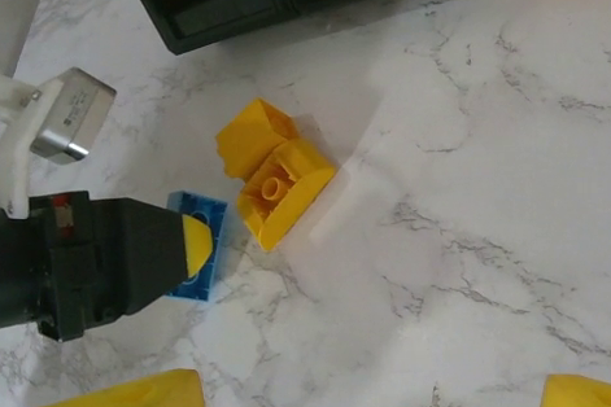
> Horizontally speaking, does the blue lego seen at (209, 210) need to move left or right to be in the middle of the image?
Right
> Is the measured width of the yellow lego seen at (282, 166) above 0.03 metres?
Yes
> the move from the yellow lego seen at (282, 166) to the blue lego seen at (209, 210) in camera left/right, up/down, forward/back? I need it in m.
Left by 0.053 metres, then down by 0.026 metres, then forward by 0.034 metres
